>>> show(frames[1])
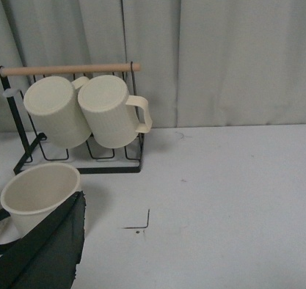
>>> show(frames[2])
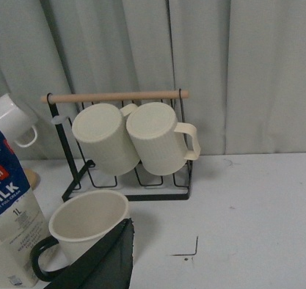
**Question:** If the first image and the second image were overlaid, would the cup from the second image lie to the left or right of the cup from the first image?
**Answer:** Right

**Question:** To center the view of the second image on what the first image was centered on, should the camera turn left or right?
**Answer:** Right

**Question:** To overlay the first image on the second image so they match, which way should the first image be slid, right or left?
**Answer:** Right

